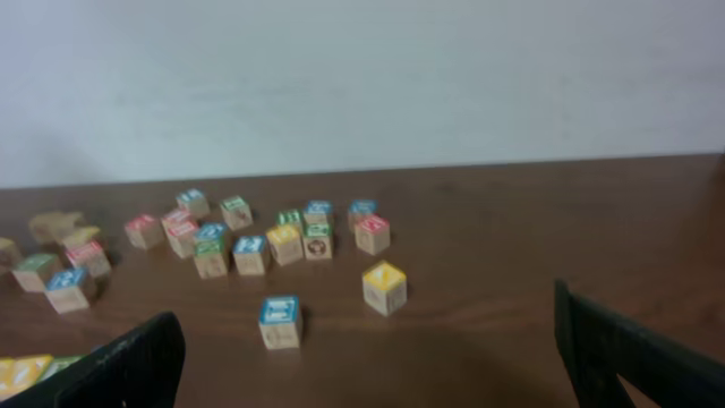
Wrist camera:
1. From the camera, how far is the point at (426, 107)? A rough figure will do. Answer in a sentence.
The point at (426, 107) is at a depth of 577 mm.
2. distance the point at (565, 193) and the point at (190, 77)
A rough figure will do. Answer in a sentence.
The straight-line distance between the point at (565, 193) and the point at (190, 77) is 588 mm.
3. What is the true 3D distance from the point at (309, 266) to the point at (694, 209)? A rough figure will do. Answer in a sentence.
The distance from the point at (309, 266) to the point at (694, 209) is 489 mm.
